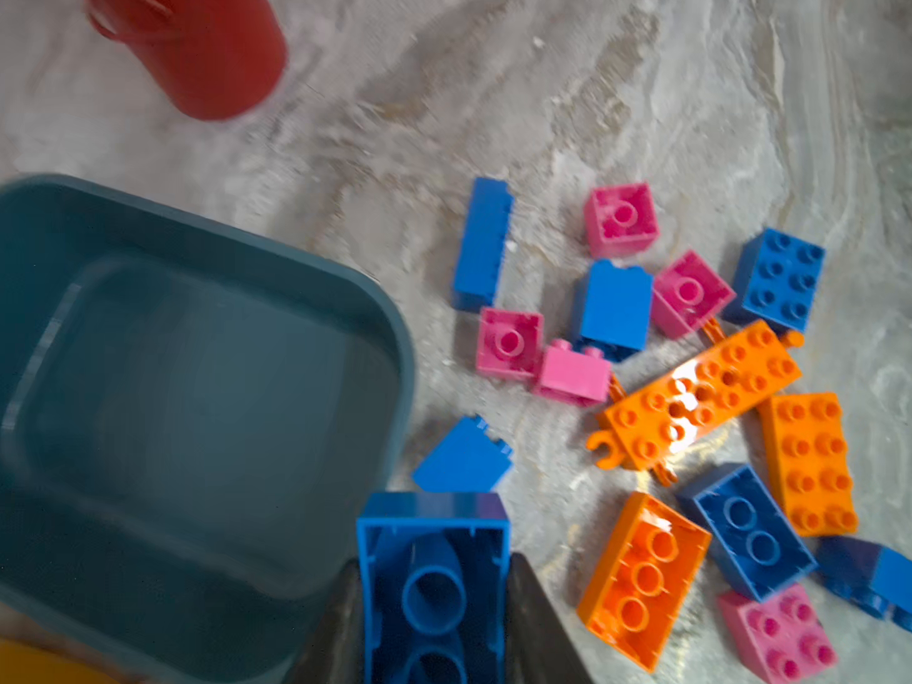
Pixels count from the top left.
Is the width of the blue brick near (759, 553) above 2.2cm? Yes.
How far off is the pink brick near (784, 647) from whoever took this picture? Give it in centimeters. 18.7
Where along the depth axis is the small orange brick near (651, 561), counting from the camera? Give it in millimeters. 200
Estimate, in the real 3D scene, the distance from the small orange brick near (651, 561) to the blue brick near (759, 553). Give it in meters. 0.050
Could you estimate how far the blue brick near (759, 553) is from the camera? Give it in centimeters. 19.7
